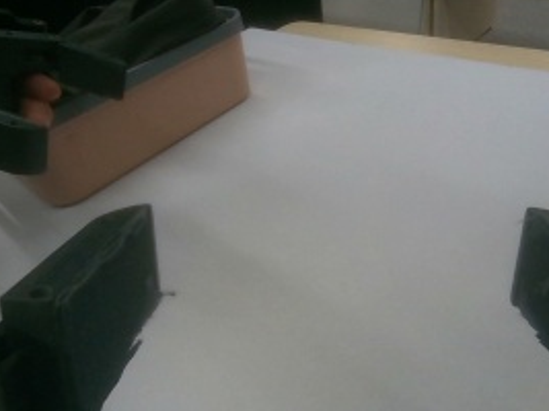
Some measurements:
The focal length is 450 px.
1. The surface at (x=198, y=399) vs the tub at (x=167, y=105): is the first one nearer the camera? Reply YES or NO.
YES
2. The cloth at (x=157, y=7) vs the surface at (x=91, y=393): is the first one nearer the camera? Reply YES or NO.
NO
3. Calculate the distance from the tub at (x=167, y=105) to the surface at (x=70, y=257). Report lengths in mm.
377 millimetres
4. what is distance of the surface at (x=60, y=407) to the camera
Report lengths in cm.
6.7 centimetres
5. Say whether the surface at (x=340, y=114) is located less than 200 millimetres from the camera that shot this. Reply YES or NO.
NO
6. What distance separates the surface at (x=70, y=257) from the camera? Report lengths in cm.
7.6 centimetres
